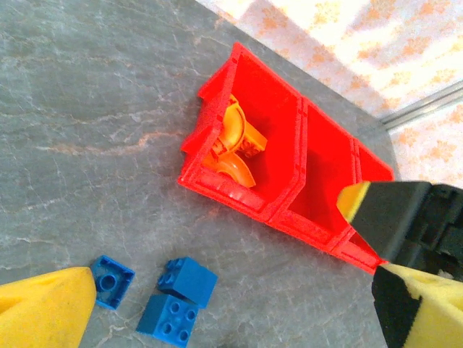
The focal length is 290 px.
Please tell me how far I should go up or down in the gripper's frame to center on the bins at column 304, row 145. Down: 4.9 cm.
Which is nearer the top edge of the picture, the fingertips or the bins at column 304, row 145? The bins at column 304, row 145.
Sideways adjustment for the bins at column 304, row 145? Right: 9.0 cm.
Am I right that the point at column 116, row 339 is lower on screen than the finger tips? Yes.
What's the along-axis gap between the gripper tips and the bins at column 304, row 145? 26.6 cm.
